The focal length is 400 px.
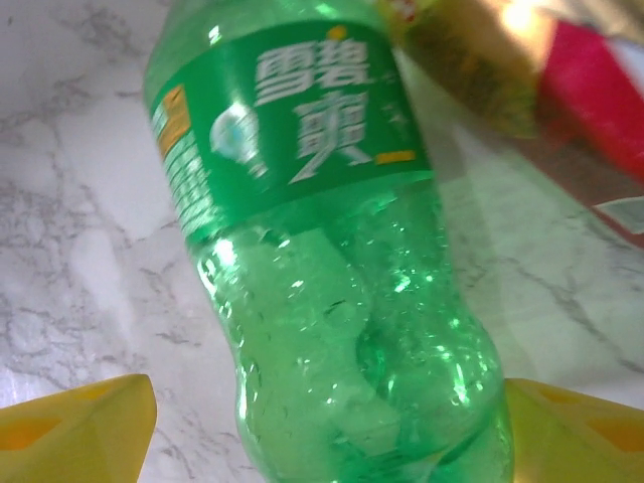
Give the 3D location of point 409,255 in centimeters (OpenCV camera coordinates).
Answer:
(1.8, 0.2, 8.1)

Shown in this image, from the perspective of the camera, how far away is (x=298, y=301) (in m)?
0.077

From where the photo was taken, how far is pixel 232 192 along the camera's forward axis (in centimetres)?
7.8

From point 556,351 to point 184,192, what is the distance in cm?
11.1

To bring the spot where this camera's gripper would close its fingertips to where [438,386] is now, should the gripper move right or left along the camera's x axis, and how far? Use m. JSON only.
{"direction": "right", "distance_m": 0.022}

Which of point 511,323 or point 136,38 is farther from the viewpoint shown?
point 136,38

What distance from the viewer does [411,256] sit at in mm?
81

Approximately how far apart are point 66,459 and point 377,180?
7.3cm

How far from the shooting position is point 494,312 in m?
0.118

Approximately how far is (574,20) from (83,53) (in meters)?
0.159

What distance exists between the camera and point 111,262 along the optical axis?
0.145 m

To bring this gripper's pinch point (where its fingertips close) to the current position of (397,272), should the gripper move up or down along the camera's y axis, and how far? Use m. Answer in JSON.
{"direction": "up", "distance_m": 0.031}

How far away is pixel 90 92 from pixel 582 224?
173mm

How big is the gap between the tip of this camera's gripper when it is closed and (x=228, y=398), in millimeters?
56

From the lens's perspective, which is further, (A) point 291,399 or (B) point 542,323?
(B) point 542,323

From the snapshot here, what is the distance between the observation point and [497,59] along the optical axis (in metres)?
0.077

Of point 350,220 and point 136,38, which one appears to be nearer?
point 350,220

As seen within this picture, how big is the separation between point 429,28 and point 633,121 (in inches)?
1.67

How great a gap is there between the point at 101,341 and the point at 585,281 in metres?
0.163

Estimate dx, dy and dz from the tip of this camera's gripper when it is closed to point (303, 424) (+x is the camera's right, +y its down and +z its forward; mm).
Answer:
(-4, -2, -18)

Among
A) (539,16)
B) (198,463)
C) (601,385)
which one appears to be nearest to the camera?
(539,16)

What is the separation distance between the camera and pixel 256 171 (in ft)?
0.250

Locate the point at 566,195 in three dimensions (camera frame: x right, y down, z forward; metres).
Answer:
(0.071, -0.014, 0.114)

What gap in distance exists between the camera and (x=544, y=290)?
11.5 cm

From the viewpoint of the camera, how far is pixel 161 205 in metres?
0.141

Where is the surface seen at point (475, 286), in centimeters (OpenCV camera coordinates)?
(4.7, 1.3, 11.9)

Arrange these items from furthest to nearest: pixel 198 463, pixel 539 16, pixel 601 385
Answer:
pixel 198 463 > pixel 601 385 > pixel 539 16
